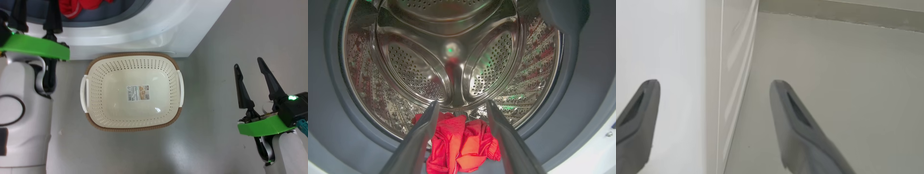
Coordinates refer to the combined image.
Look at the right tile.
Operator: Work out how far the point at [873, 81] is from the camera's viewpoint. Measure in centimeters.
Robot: Looking through the camera, the point at [873, 81] is about 83.0 cm away.
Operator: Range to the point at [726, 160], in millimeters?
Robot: The estimated depth of the point at [726, 160] from the camera is 542 mm.
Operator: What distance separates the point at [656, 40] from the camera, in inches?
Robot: In this image, the depth of the point at [656, 40] is roughly 8.1 in.
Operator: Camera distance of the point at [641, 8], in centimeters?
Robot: From where the picture was taken, the point at [641, 8] is about 18.8 cm away.
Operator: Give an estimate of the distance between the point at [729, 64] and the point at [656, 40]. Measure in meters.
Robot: Straight-line distance, the point at [729, 64] to the point at [656, 40]: 0.135 m.
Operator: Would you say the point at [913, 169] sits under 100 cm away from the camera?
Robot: Yes
